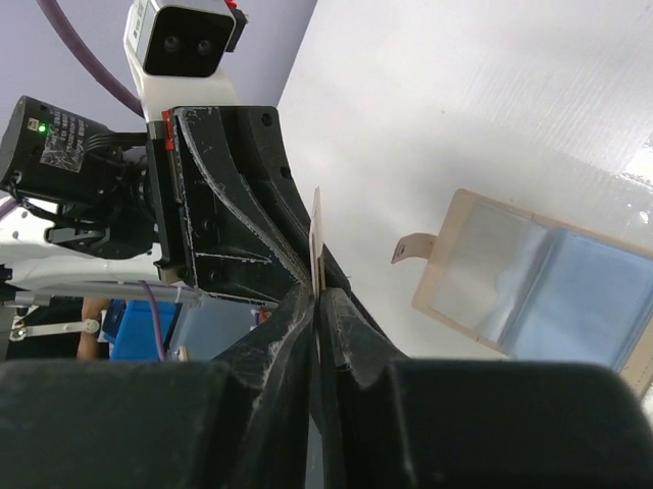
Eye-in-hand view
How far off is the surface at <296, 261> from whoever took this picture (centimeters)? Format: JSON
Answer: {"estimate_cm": 18.8}
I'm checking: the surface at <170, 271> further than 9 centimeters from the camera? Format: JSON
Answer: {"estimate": true}
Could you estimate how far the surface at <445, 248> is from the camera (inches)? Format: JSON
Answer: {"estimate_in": 13.4}
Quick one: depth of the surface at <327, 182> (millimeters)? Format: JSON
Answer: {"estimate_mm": 518}
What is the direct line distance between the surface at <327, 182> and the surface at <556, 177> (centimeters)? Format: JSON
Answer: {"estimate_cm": 28.8}
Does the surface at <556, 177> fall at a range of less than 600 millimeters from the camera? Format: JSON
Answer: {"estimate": true}
